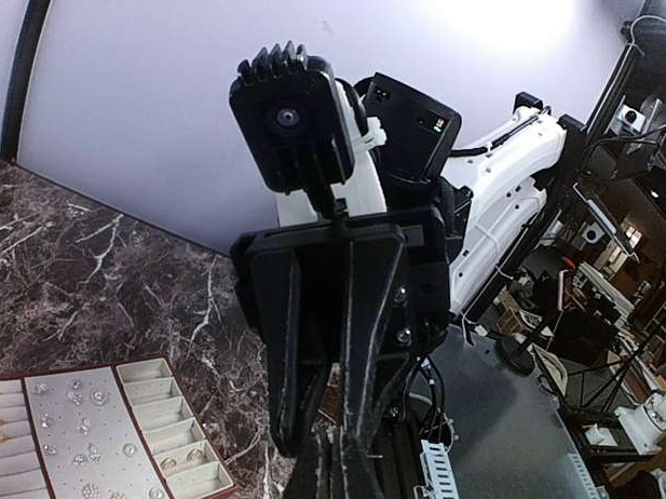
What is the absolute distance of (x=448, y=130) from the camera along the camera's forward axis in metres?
0.214

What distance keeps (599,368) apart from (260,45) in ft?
12.716

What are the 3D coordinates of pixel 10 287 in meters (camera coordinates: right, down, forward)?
(-0.367, 0.044, 0.307)

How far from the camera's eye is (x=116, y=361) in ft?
1.069

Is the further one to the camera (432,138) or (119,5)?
(119,5)

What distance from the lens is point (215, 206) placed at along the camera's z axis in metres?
0.617

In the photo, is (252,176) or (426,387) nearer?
(426,387)

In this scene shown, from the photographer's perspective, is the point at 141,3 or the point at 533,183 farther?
the point at 141,3

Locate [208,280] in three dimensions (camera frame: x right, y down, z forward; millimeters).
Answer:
(-179, 45, 515)

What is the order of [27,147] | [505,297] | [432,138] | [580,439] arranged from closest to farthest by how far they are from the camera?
[432,138], [27,147], [580,439], [505,297]

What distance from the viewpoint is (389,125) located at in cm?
20.8

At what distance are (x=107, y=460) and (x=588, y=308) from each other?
365.3 cm

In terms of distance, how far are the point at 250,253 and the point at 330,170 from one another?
2.04 inches

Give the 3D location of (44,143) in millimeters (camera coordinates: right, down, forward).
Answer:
(-548, -203, 536)

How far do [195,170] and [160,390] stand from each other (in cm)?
39.2

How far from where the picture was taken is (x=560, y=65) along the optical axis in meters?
0.521

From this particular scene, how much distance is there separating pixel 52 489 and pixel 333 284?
0.852ft

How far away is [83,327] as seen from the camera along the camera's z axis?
33.3 cm

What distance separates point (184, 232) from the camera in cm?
63.5

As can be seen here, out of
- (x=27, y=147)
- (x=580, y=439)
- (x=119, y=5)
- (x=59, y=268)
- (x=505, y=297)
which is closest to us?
(x=59, y=268)

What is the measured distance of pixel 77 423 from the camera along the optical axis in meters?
0.230

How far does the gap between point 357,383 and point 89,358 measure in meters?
0.333

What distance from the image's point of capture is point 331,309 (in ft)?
0.518
